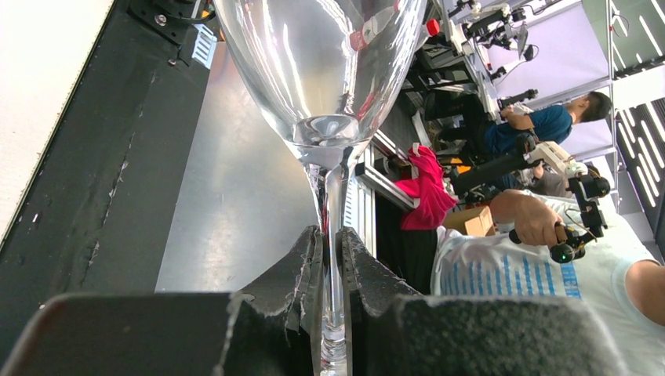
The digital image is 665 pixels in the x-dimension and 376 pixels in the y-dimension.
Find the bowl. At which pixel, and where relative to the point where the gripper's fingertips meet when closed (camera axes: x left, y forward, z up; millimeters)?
(321,70), offset (3, -54, 52)

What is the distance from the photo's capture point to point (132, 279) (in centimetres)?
34.1

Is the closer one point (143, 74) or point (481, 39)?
point (143, 74)

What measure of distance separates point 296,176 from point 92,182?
12.51 inches

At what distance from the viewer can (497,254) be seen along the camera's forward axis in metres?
0.981

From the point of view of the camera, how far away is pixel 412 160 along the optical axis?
3.225 feet

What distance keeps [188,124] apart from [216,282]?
0.671ft

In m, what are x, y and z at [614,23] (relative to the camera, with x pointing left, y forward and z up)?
(-2.535, 3.069, 1.535)

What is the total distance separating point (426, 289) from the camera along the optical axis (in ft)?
3.315

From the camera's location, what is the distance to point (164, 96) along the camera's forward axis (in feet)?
1.375

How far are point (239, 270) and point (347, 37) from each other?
413 millimetres

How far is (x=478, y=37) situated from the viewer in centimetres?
257.7

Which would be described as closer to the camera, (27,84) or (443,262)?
(27,84)

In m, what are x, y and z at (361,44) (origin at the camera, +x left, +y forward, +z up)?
(-0.007, 0.094, 0.041)

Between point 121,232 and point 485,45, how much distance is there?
3.101 m

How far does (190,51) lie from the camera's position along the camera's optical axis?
0.469 metres

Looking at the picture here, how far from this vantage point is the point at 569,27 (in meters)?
2.995

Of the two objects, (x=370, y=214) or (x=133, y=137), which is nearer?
(x=133, y=137)
